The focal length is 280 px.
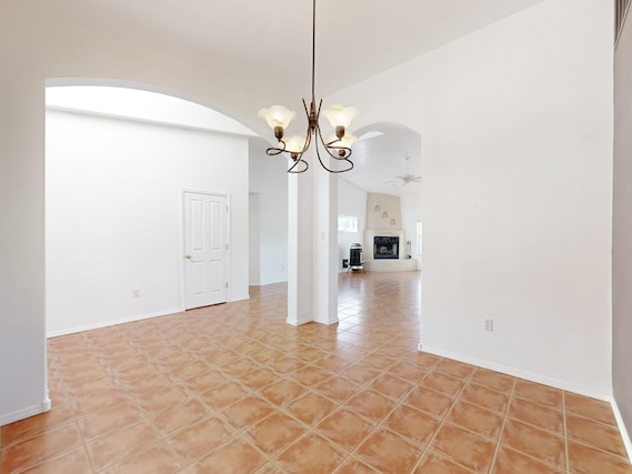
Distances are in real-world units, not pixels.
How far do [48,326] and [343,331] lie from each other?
3720 millimetres

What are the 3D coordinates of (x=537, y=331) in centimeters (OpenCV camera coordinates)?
(185, 79, 234)

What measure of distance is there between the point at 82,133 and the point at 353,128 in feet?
11.9

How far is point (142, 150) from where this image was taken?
435cm

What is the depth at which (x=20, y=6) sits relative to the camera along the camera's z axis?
6.71 feet

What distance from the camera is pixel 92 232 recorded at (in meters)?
3.99

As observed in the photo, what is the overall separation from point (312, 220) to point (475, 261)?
215cm

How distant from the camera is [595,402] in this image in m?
2.05

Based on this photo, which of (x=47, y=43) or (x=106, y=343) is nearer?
(x=47, y=43)

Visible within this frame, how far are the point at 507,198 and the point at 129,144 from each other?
4.87 m

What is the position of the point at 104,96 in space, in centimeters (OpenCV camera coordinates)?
(-286, -191, 393)

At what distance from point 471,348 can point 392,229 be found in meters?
8.31

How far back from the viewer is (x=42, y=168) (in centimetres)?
211

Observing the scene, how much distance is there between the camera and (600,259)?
6.85 ft

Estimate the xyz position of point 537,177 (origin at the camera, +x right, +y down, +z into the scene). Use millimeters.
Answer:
(1839, -497, 2326)

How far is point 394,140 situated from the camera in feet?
19.2

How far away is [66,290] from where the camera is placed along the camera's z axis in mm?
3792

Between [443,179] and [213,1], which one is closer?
[213,1]

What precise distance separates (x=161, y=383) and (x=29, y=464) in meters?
0.88

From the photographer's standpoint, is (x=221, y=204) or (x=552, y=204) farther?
(x=221, y=204)

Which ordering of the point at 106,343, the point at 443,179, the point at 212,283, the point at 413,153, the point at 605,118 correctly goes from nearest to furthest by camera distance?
the point at 605,118 → the point at 443,179 → the point at 106,343 → the point at 212,283 → the point at 413,153

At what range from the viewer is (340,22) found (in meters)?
2.46

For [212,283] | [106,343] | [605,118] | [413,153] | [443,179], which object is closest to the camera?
[605,118]
